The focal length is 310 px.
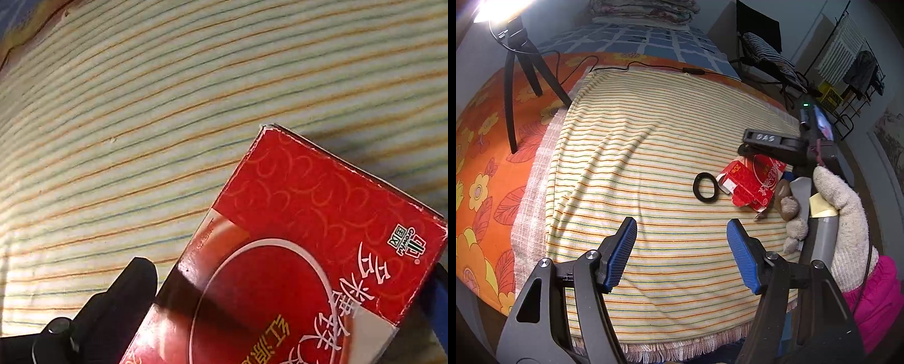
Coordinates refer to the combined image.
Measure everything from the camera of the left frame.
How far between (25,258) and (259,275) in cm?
15.7

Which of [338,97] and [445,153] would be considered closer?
[445,153]

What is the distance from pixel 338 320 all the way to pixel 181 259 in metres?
0.055

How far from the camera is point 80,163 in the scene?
162 mm

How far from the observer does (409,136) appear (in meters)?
0.105

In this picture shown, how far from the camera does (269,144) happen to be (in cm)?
10.2

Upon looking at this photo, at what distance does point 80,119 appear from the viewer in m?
0.172

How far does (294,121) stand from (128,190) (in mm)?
83

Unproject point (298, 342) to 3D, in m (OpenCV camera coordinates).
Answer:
(0.020, 0.048, 0.082)

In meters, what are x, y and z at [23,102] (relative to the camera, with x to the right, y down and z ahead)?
(-0.164, -0.060, 0.208)

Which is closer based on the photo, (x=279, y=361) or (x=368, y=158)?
(x=279, y=361)

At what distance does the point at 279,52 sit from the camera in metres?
0.135

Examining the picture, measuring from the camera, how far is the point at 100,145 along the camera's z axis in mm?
160

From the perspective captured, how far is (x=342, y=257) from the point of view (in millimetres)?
83

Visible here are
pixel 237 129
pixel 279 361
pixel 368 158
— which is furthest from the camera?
pixel 237 129

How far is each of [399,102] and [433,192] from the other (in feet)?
0.131

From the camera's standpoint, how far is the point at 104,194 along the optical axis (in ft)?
0.492
